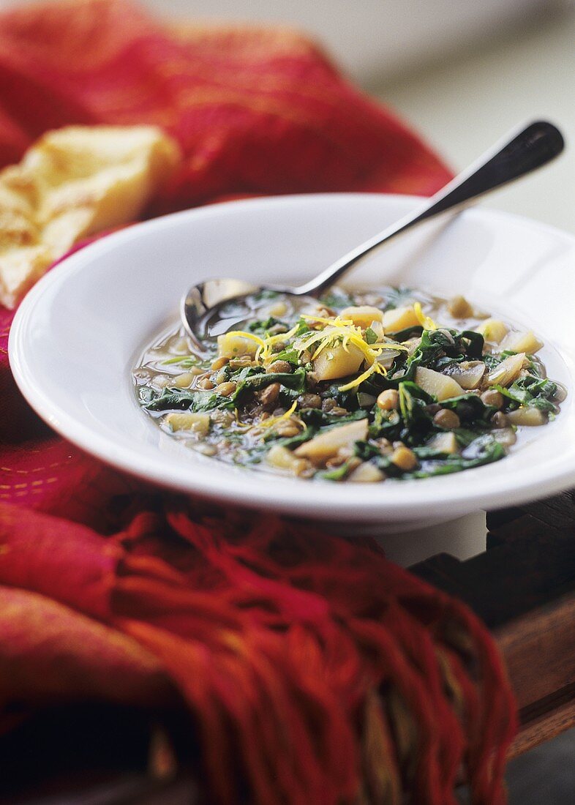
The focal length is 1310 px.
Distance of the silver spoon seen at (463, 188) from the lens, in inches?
About 22.3in.

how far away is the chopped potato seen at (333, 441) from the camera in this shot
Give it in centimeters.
About 43.3cm.

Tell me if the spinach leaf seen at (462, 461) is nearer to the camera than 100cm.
Yes.

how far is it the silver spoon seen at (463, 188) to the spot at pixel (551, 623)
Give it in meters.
About 0.230m.

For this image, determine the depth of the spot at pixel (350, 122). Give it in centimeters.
About 69.3cm.

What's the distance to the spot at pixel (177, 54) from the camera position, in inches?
About 29.4in.

